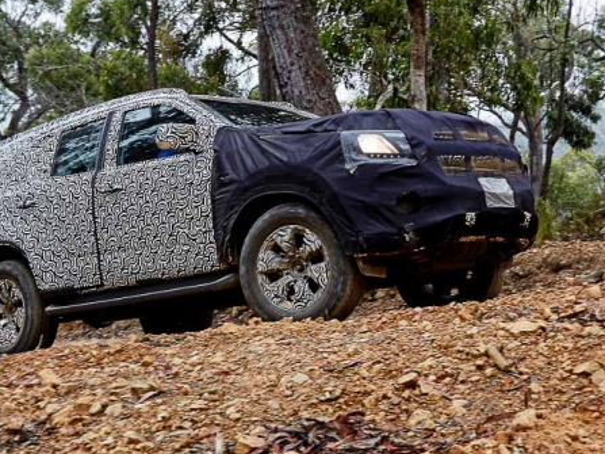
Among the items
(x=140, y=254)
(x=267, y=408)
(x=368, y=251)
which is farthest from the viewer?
(x=140, y=254)

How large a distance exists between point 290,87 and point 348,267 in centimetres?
549

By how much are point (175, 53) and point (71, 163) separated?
1393 centimetres

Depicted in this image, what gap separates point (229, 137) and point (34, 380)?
2.27m

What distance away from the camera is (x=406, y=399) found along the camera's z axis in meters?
3.73

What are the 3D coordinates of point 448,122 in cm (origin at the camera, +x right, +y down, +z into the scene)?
(96, -68, 617)

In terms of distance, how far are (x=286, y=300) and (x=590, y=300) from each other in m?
1.94

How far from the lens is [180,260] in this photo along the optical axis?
653 cm

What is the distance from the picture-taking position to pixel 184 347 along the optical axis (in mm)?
5299

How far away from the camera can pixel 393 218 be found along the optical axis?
18.3 ft

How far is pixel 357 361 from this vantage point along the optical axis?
4.24 m

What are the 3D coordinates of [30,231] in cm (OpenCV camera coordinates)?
(-222, 3, 739)

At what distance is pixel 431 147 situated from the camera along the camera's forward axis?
582cm

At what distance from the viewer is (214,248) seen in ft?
20.7

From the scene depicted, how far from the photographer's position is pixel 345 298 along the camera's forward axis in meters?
5.63

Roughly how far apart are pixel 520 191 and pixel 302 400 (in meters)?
3.03

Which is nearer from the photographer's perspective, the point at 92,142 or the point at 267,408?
the point at 267,408

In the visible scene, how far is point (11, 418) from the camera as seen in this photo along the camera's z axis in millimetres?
4149

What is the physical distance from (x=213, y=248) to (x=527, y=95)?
13659mm

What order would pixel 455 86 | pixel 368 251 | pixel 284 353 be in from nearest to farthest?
pixel 284 353
pixel 368 251
pixel 455 86

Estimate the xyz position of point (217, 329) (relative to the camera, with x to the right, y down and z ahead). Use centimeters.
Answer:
(-53, 63, 567)

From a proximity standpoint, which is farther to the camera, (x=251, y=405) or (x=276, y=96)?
(x=276, y=96)

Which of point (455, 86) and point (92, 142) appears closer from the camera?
point (92, 142)
